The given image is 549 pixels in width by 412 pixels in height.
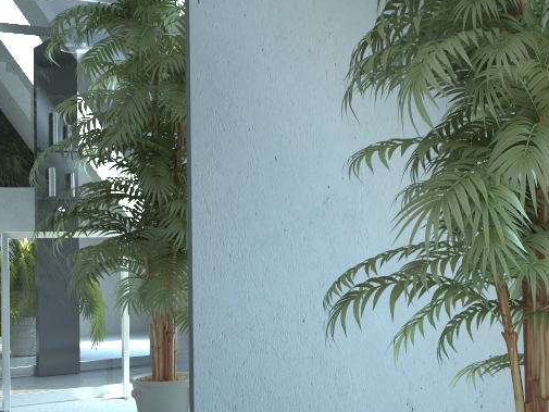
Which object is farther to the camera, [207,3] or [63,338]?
[207,3]

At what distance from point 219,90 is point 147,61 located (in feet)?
0.77

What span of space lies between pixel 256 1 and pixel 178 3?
25 cm

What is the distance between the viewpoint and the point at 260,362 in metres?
2.97

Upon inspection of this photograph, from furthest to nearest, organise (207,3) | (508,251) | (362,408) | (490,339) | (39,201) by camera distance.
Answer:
1. (490,339)
2. (362,408)
3. (207,3)
4. (39,201)
5. (508,251)

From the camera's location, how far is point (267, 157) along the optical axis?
3.01 meters

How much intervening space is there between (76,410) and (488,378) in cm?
151

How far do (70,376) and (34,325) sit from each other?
6.9 inches

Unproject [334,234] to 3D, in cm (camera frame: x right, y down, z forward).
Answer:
(19, 9, 312)

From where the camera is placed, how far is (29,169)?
2658 millimetres

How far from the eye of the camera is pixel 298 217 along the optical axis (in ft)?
10.0

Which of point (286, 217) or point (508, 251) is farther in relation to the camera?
point (286, 217)

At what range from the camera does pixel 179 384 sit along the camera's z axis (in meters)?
2.86

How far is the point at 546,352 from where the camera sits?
209 centimetres

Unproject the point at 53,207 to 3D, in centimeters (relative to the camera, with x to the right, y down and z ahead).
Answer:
(-60, 0, 269)

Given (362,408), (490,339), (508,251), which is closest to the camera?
(508,251)

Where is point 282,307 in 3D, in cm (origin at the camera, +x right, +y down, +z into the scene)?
(2, 32, 302)

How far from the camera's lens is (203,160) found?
2.90m

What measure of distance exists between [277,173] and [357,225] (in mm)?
342

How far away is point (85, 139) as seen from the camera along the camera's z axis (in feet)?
8.98

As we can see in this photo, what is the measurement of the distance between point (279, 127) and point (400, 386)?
0.97 metres

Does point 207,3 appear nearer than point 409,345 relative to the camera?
Yes

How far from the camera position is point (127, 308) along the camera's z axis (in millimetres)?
2784
